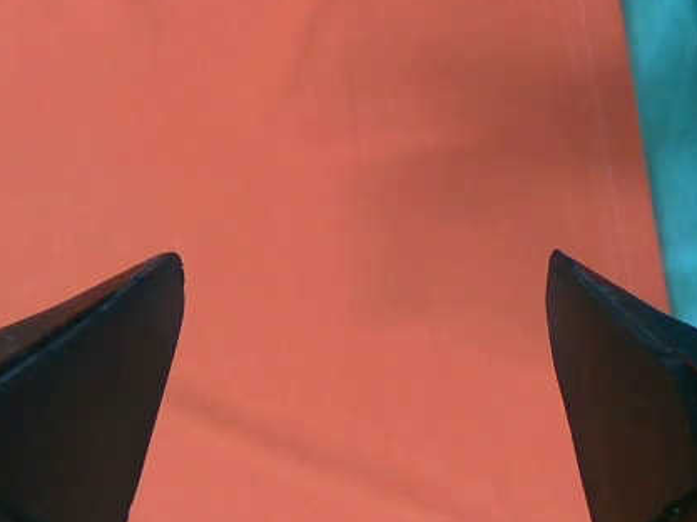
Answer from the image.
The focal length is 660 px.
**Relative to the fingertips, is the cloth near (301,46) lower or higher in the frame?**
higher

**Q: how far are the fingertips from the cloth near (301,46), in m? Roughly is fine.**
0.09 m

